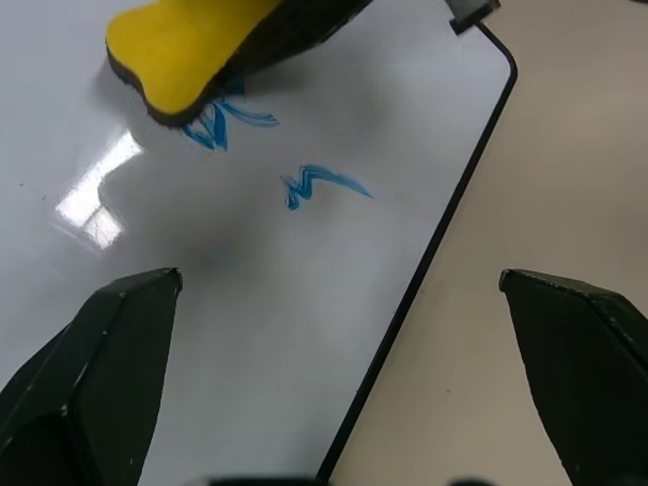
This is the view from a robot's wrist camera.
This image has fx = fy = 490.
Prompt: For the point at (x=400, y=144) and the point at (x=183, y=259), whose distance to the camera is larger?
a) the point at (x=400, y=144)
b) the point at (x=183, y=259)
Response: a

Prompt: How far does the camera sit from the point at (x=61, y=364)?
a) 208 mm
b) 35 mm
c) 63 mm
d) 114 mm
Response: c

Prompt: From the camera, how far is the point at (x=358, y=201)?
a) 118 mm
b) 533 mm
c) 323 mm
d) 195 mm
Response: d

Prompt: What is the range offset of the point at (x=405, y=69) behind the point at (x=38, y=46)?
a) 36 mm
b) 146 mm
c) 72 mm
Response: c

Prompt: distance from the point at (x=400, y=144) to the point at (x=38, y=46)?
a) 271 mm
b) 1010 mm
c) 523 mm
d) 140 mm
Response: d

